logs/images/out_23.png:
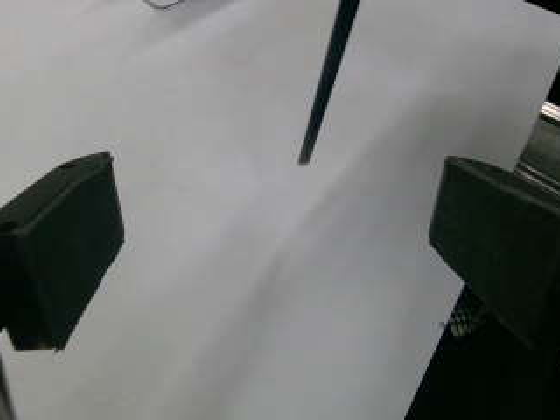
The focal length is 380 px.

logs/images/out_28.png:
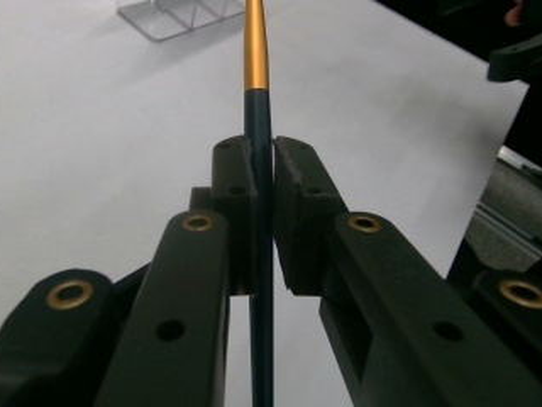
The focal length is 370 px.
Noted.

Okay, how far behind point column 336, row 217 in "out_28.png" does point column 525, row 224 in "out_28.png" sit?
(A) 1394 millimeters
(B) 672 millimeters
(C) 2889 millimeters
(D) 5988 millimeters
(A) 1394 millimeters

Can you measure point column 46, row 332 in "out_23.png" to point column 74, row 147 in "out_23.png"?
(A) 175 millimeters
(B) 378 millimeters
(A) 175 millimeters

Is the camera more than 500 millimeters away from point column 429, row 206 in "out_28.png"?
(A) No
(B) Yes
(A) No

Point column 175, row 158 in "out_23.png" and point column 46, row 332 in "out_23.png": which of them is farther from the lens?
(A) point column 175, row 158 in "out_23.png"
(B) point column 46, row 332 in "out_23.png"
(A) point column 175, row 158 in "out_23.png"

